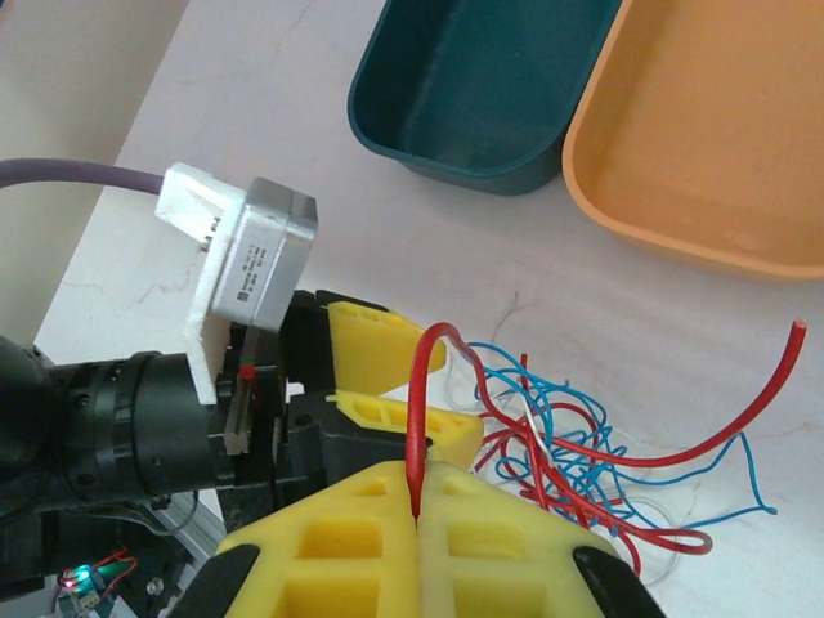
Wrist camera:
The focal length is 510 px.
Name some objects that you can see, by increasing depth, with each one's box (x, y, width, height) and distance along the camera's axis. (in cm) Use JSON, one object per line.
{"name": "blue wire", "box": [469, 342, 309, 186], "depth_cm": 30.3}
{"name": "orange plastic bin", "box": [564, 0, 260, 279], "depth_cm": 31.2}
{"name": "dark green plastic bin", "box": [349, 0, 270, 194], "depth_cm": 38.6}

